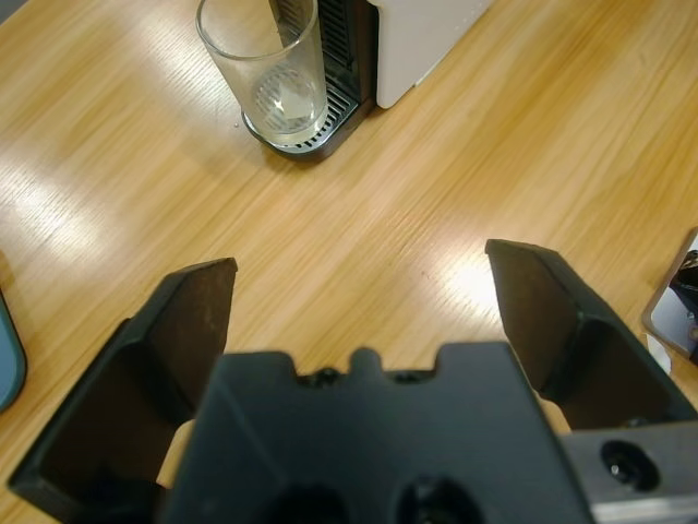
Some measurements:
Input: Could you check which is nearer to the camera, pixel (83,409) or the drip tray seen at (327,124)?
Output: pixel (83,409)
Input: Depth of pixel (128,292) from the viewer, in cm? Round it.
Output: 27 cm
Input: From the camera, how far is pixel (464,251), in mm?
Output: 268 mm
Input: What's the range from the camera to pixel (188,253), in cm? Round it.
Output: 27 cm
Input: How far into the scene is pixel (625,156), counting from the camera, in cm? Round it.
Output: 28 cm
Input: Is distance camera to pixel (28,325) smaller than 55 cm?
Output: yep
